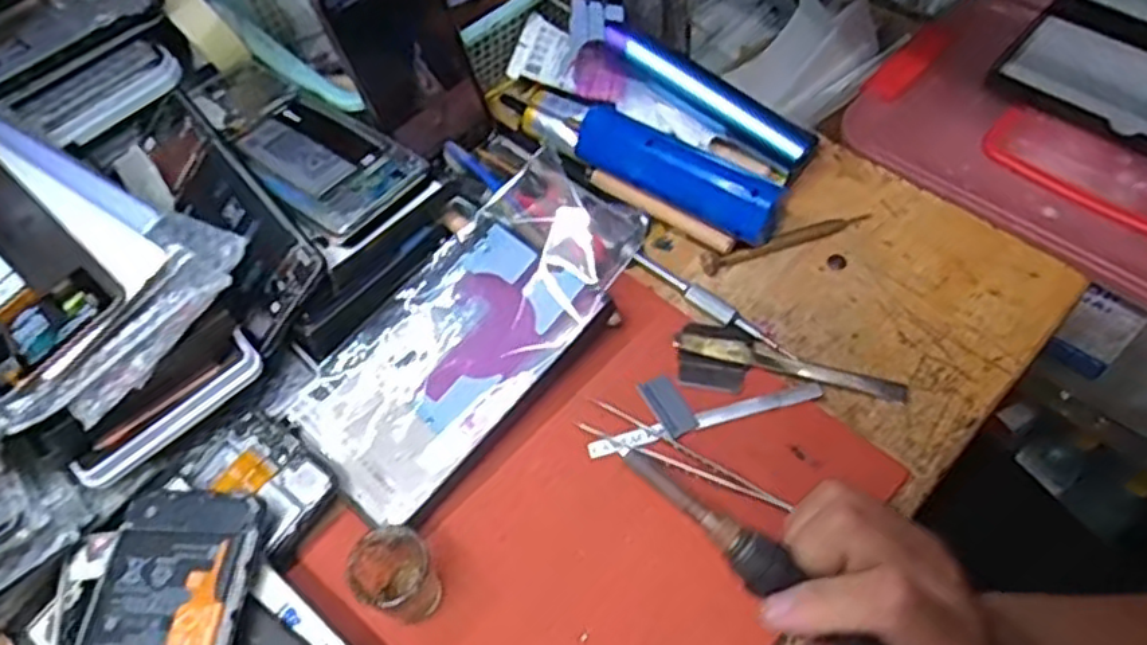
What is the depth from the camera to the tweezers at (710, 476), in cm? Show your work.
Edges: (580, 422), (788, 511)
Real size across the view ~ 11.8 cm
Apparent size = sqrt((788 - 580)**2 + (511 - 422)**2) = 226 px
Focal length ~ 830 px
Depth = focal length * real size / apparent size = 830 * 11.8 / 226 = 43.3 cm
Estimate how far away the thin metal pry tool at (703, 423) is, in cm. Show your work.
Edges: (588, 451), (822, 388)
Real size across the view ~ 13.1 cm
Apparent size = sqrt((822 - 588)**2 + (451 - 388)**2) = 242 px
Depth = focal length * real size / apparent size = 830 * 13.1 / 242 = 44.9 cm
